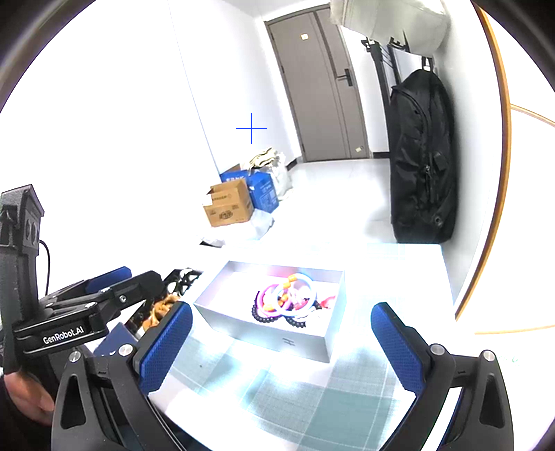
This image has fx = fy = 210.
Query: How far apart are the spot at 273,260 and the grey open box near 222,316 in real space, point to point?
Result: 7.3 in
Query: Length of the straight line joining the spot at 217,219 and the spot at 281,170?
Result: 27.0 in
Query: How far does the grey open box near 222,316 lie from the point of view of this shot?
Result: 9.4 in
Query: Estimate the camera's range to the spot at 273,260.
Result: 16.1 in
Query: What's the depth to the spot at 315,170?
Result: 88.8 in
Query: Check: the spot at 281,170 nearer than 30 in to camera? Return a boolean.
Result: False
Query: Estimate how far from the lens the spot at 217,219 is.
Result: 50.2 in
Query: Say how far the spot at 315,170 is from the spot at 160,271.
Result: 72.9 in
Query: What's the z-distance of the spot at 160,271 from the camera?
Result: 42.0 in
